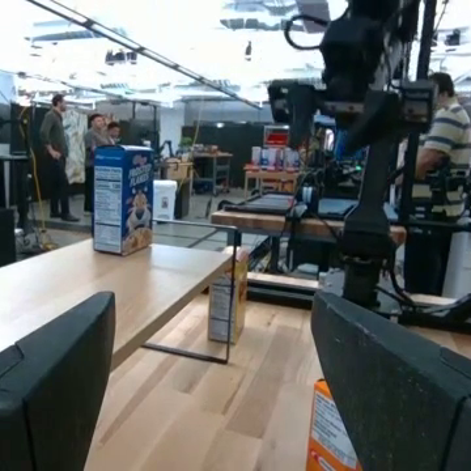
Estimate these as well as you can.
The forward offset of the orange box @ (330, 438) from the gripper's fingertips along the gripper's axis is 0.115 m.
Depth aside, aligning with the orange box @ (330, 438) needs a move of 0.086 m to the right and 0.159 m down.
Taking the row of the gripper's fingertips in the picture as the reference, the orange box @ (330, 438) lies below it.
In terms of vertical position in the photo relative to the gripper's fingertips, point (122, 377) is further down.
